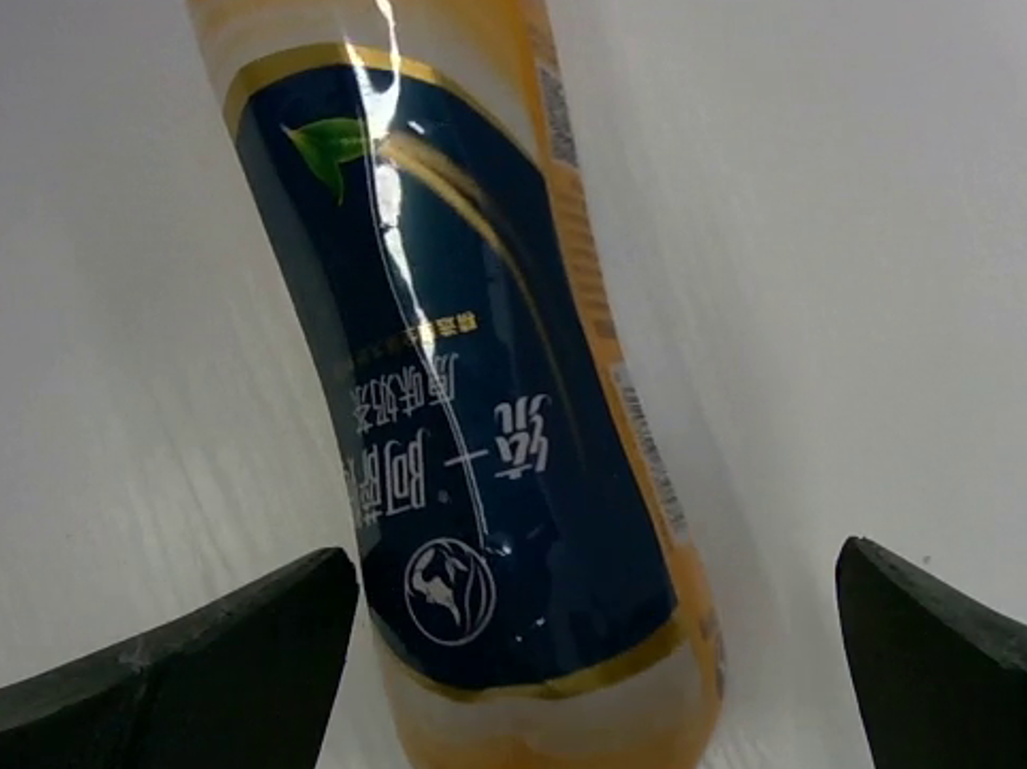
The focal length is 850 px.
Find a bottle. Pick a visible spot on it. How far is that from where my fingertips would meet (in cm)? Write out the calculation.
Where the fingertips would meet: at (594, 560), depth ≈ 14.9 cm
Bottle: at (386, 62), depth ≈ 13.9 cm
Forward = object depth - fingertip depth = 13.9 - 14.9 = -1.0 cm
Right of the fingertips ≈ -3.4 cm
Down from the fingertips ≈ -8.4 cm
Straight-line distance = √(forward² + right² + down²) = √((-1.0)² + (-3.4)² + (-8.4)²) = 9.1 cm
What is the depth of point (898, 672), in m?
0.12
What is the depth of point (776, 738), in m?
0.20
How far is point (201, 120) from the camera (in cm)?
20.0
